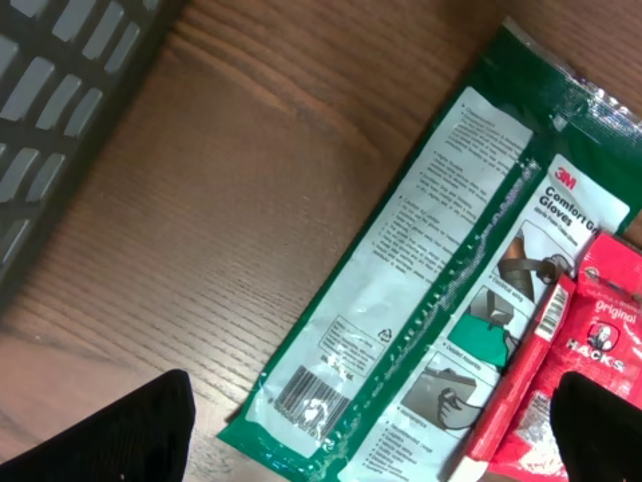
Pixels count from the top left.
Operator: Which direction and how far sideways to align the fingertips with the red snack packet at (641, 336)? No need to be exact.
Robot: 16 cm to the right
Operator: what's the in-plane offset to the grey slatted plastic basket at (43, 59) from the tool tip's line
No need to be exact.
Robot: 12 cm to the left, 6 cm up
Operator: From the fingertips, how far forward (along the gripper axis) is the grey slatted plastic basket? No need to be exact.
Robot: Roughly 10 cm
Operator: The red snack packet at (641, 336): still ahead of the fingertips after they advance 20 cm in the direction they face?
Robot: No
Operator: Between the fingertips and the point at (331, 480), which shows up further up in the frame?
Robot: The fingertips
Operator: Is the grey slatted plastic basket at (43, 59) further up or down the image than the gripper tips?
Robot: Up
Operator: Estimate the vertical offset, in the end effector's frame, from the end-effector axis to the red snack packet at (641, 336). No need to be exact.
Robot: 9 cm down
